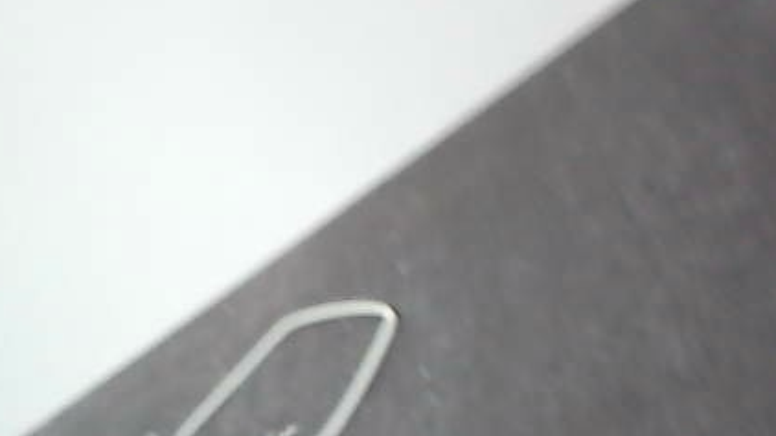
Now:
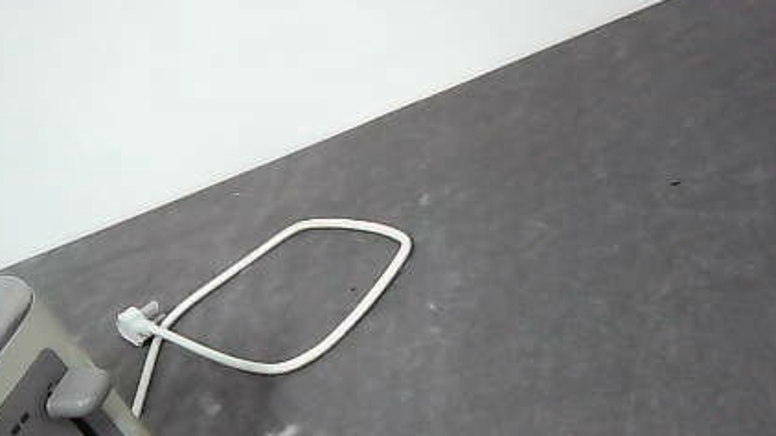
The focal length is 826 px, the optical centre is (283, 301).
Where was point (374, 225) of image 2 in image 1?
[358, 307]
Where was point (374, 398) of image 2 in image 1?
out of view
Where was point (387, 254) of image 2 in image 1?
[374, 333]
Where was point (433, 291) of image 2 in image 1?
[424, 359]
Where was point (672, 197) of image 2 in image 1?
[646, 202]
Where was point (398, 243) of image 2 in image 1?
[383, 319]
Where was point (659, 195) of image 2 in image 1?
[634, 204]
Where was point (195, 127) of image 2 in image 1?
[175, 254]
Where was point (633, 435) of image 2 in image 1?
out of view
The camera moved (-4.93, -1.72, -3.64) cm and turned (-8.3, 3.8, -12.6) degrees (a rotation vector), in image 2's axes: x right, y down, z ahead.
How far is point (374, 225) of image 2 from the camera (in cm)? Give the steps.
Same point in image 1: (358, 307)
Lens distortion: small
Without the rotation = (358, 307) rotated by (8.3, -3.8, 12.6) degrees = (314, 198)
Shift in x = 314 - 374 = -60 px
Pixels from centre = 314 - 283 = 31 px
Depth = (focal length * move right - pixels from centre * move ahead) / shift = (826 * (-4.93) - 31 * (-3.64)) / (-60) = (-4072.18 - (-112.84)) / (-60) = -3959.34 / (-60) = 66.0 cm
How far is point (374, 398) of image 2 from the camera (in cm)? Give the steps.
Same point in image 1: out of view, so can't triangulate
Estimated depth ≈ 50.4 cm
